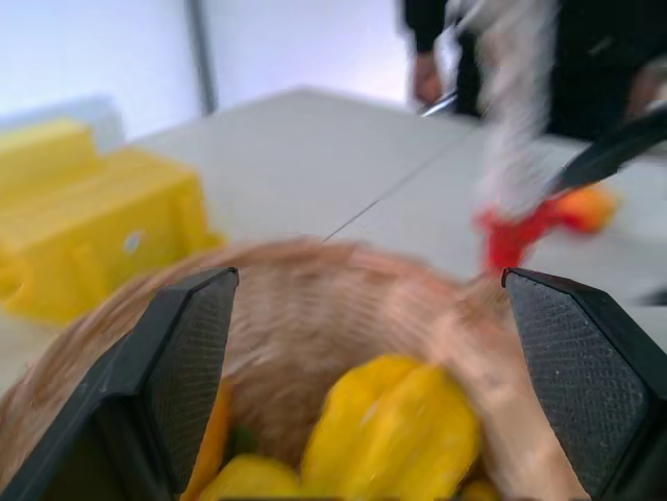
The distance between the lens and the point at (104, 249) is 291 mm.
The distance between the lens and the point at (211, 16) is 838 mm.
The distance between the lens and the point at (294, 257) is 206 mm.
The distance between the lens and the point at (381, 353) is 221 mm.
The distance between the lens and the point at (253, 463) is 165 mm.
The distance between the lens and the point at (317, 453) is 173 mm.
